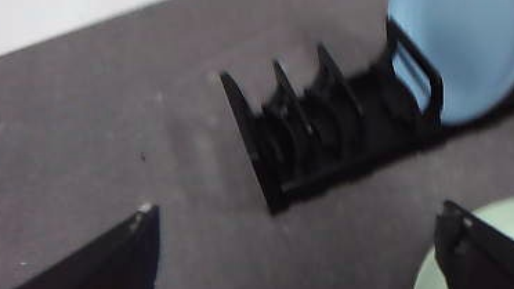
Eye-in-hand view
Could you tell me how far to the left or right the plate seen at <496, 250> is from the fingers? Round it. Close to 0.03 m right.
